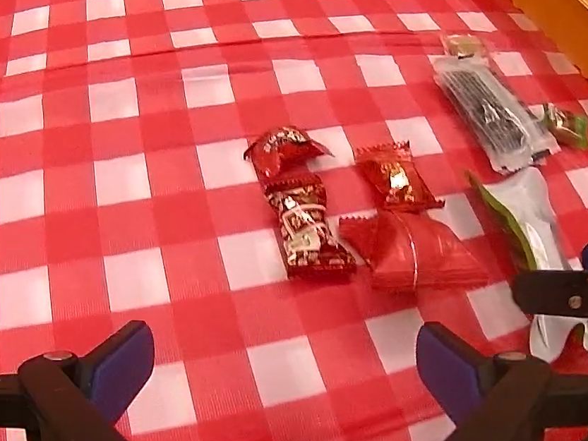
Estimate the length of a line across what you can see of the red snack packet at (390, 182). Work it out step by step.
True size: about 2.4 cm
Opposite edges: (375, 191), (416, 169)
Size in the image = sqrt((416 - 375)^2 + (191 - 169)^2) = 47 px
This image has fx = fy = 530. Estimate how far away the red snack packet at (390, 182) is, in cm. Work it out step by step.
Depth = focal length * true size / size in the image = 530 * 2.4 / 47 = 27.1 cm
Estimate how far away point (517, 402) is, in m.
0.08
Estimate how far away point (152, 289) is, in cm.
23.3
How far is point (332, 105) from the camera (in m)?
0.31
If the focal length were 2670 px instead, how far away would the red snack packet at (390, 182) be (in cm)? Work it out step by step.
Depth = focal length * true size / size in the image = 2670 * 2.4 / 47 = 136.3 cm
